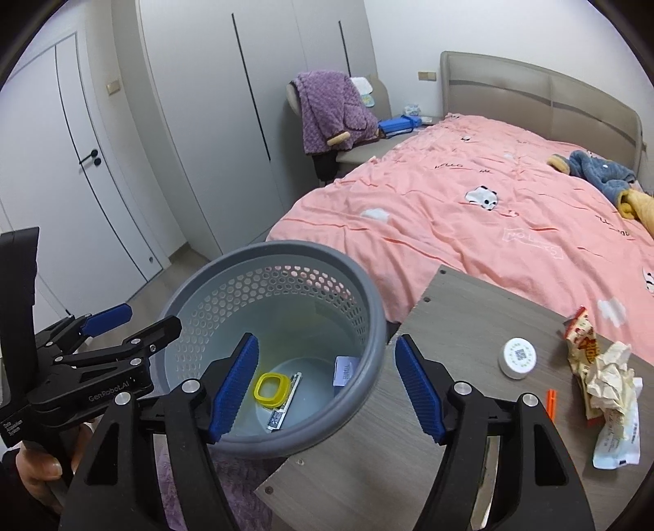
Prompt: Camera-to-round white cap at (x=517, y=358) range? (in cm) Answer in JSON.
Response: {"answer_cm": 17.0}

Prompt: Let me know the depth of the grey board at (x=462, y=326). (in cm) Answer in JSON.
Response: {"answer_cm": 22.1}

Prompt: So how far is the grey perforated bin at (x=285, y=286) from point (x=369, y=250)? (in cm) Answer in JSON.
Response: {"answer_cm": 18.9}

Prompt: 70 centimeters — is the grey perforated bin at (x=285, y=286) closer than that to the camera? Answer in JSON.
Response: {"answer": true}

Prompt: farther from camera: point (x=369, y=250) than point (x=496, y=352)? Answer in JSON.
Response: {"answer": true}

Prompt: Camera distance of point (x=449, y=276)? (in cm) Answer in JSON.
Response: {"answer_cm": 27.2}

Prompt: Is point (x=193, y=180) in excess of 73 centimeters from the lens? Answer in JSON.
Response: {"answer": true}

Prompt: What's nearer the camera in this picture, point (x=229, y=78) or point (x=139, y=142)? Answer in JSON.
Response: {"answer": "point (x=229, y=78)"}

